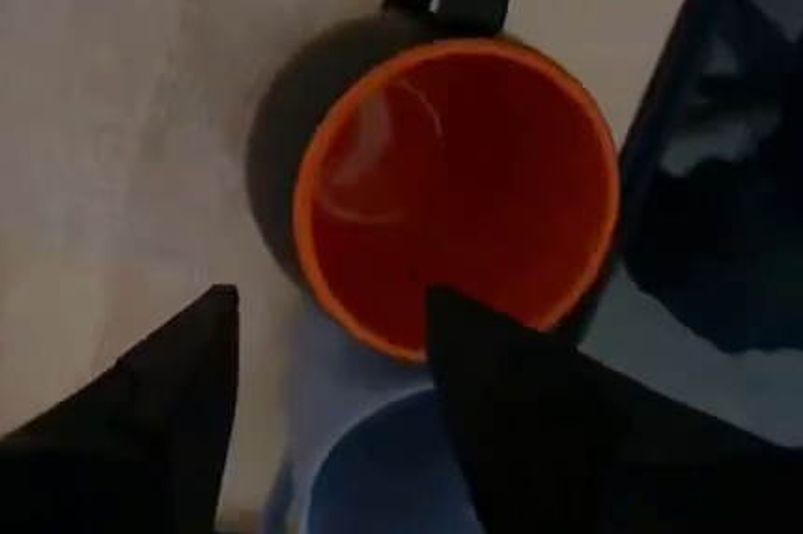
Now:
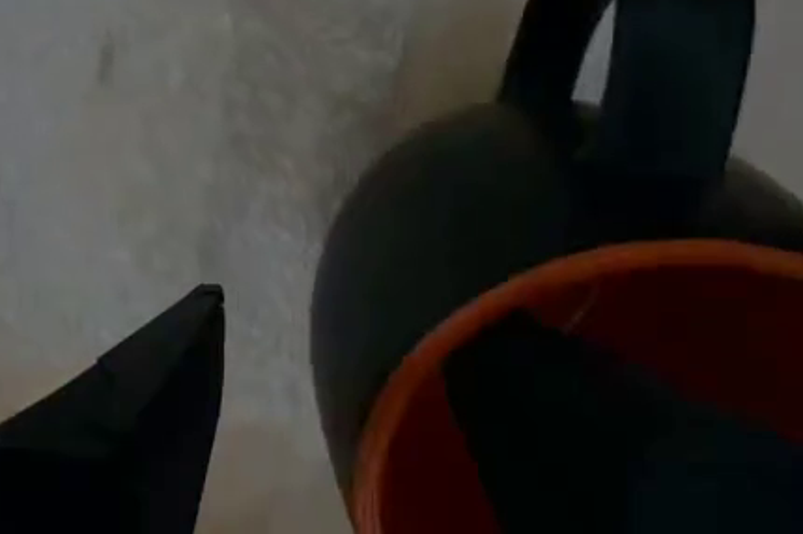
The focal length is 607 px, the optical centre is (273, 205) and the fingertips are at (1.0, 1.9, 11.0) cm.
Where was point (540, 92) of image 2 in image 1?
[411, 0]
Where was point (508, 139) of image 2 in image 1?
[390, 17]
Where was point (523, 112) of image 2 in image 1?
[400, 8]
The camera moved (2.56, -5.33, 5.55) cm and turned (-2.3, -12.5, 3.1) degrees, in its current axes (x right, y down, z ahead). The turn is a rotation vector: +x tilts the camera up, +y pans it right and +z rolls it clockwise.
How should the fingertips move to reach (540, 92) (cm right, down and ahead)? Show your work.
Match in image 1: (411, 0)
Lens distortion: small
With the camera's turn undone = (411, 0) rotated by (2.3, 12.5, -3.1) degrees = (550, -56)
Disparity in y = -56 - 92 = -148 px
Pixels from centre = -56 - 205 = -261 px
Depth = (focal length * move down - pixels from centre * move ahead) / disparity = (607 * (-5.33) - (-261) * 5.55) / (-148) = (-3235.31 - (-1448.55)) / (-148) = -1786.76 / (-148) = 12.1 cm
Right of the camera = (x - centre x) * depth / focal length = (540 - 273) * 12.1 / 607 = 5.3 cm
Down from the camera = (y - centre y) * depth / focal length = (92 - 205) * 12.1 / 607 = -2.3 cm
Offset = (right, down, depth) - fingertips = (5.3, -2.3, 12.1) - (1.0, 1.9, 11.0) = (4.3, -4.2, 1.1) cm
Would closing now pinch that exact spot? no
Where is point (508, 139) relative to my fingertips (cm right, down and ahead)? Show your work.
Match in image 1: (390, 17)
Lens distortion: small
With the camera's turn undone = (390, 17) rotated by (2.3, 12.5, -3.1) degrees = (526, -34)
Disparity in y = -34 - 139 = -173 px
Pixels from centre = -34 - 205 = -239 px
Depth = (focal length * move down - pixels from centre * move ahead) / disparity = (607 * (-5.33) - (-239) * 5.55) / (-173) = (-3235.31 - (-1326.45)) / (-173) = -1908.86 / (-173) = 11.0 cm
Right of the camera = (x - centre x) * depth / focal length = (508 - 273) * 11.0 / 607 = 4.3 cm
Down from the camera = (y - centre y) * depth / focal length = (139 - 205) * 11.0 / 607 = -1.2 cm
Offset = (right, down, depth) - fingertips = (4.3, -1.2, 11.0) - (1.0, 1.9, 11.0) = (3.3, -3.1, 0.0) cm
Would closing now pinch that exact spot? no
